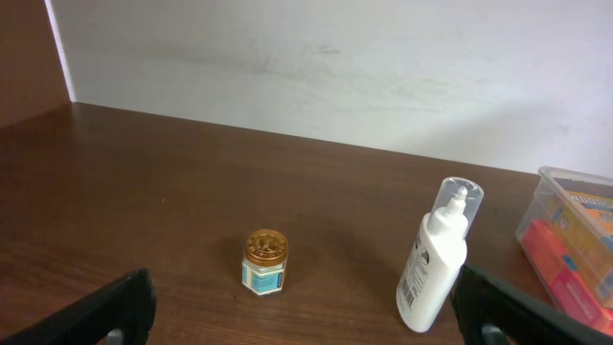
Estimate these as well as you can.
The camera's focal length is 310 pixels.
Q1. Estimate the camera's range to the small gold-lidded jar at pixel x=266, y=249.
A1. 28 cm, roughly.

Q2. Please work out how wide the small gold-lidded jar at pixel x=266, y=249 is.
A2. Approximately 4 cm.

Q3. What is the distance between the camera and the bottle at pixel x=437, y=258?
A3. Its depth is about 23 cm.

